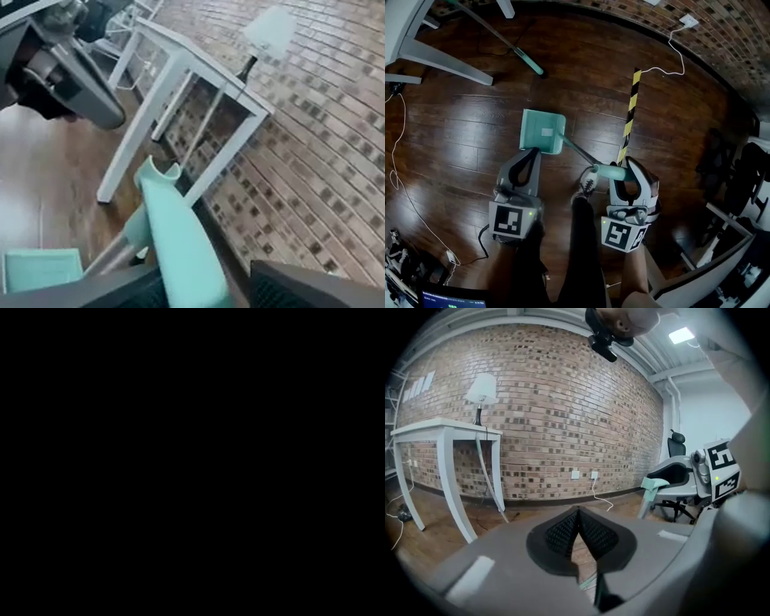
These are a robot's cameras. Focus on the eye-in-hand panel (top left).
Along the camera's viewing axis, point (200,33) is 1633 mm out.
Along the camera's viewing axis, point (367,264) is 507 mm out.
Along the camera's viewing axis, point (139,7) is 2597 mm out.
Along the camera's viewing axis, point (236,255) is 922 mm out.
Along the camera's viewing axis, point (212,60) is 660 mm out.
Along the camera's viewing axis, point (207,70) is 669 mm out.
